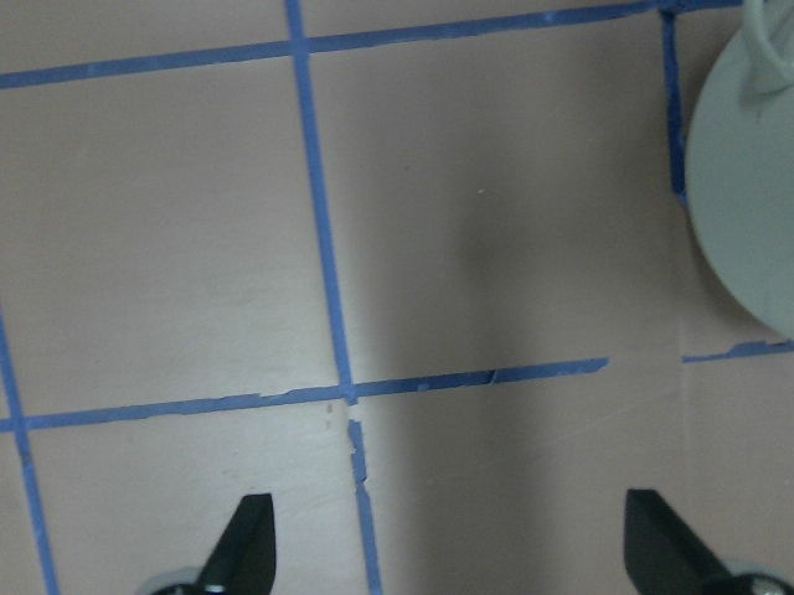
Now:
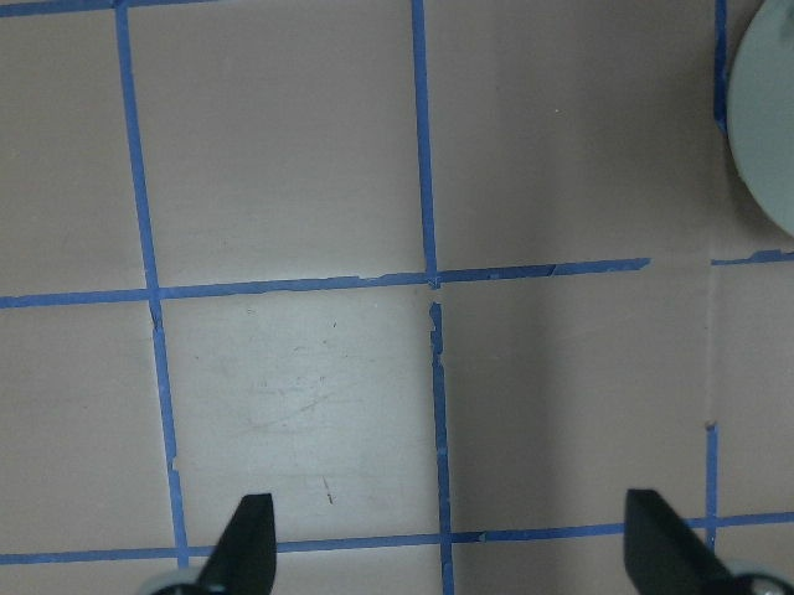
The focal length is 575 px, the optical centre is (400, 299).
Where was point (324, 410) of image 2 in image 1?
hidden
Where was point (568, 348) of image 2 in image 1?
[516, 467]
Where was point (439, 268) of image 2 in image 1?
[355, 380]
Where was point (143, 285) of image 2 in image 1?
[5, 415]
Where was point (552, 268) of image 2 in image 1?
[491, 374]
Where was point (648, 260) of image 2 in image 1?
[605, 361]
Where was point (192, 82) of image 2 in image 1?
[46, 176]
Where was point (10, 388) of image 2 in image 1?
out of view
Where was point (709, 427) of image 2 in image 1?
hidden
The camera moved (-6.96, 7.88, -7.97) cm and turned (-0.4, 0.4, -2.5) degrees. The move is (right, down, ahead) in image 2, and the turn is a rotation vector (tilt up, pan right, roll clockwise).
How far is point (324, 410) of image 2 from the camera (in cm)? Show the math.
In image 1: hidden, so can't triangulate
Depth by eye ≈ 50.0 cm
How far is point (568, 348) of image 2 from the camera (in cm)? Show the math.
In image 1: (516, 467)
Lens distortion: small
Without the rotation = (516, 467) rotated by (0.4, -0.4, 2.5) degrees = (504, 467)
Parallax in y = 467 − 348 = 119 px
Pixels from centre = 467 − 299 = 168 px
Depth = (focal length × move down − pixels from centre × move ahead) / parallax = (575 × 7.88 − 168 × (-7.97)) / 119 = (4531 − (-1338.96)) / 119 = 5869.96 / 119 = 49.3 cm
